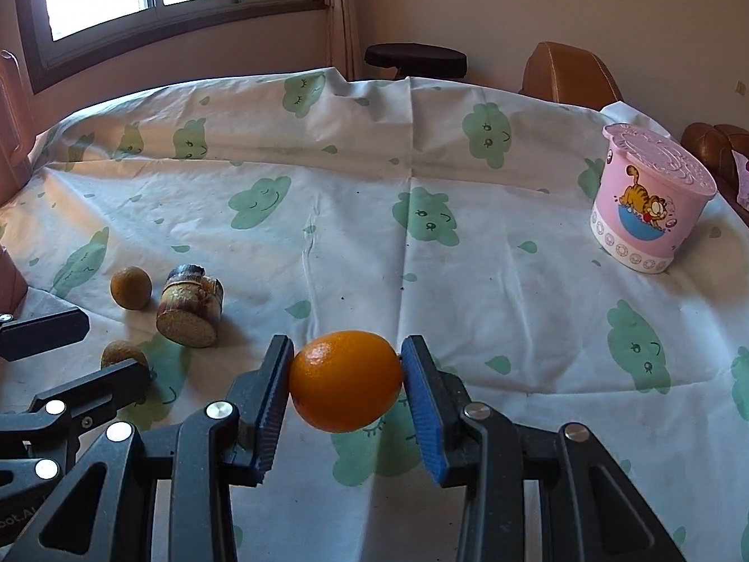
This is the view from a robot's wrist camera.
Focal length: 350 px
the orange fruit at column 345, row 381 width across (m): 0.036
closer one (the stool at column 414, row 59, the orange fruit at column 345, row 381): orange fruit
